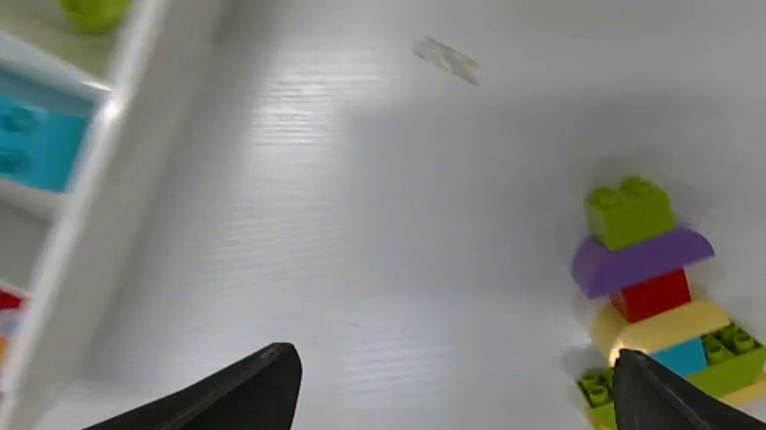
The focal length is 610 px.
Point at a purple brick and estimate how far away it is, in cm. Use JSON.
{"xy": [600, 271], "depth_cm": 28.1}
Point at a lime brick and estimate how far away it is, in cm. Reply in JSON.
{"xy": [734, 355], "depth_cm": 30.8}
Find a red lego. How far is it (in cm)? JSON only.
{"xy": [654, 295], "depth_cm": 28.9}
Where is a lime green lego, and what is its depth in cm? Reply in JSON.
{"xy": [631, 214], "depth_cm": 27.4}
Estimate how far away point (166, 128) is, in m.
0.251
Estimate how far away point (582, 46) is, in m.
0.276
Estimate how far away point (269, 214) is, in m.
0.289
